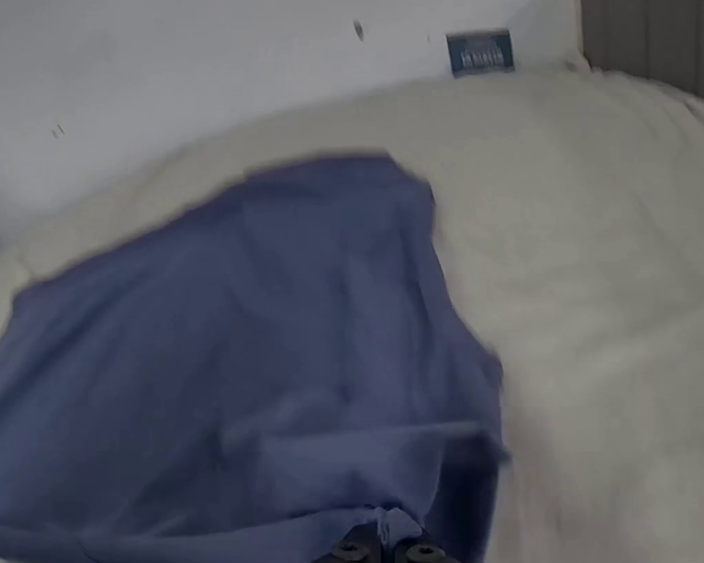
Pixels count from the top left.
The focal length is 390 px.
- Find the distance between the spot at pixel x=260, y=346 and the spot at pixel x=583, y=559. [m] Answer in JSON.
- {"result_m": 0.233}
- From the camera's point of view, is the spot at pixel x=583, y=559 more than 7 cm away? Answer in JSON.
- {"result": true}
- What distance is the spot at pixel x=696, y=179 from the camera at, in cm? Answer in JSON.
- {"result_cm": 30.7}
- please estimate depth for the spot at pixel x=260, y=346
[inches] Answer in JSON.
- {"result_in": 10.5}
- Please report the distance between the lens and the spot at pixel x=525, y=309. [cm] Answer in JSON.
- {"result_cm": 24.6}
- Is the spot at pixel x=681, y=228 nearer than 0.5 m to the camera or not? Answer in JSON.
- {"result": true}
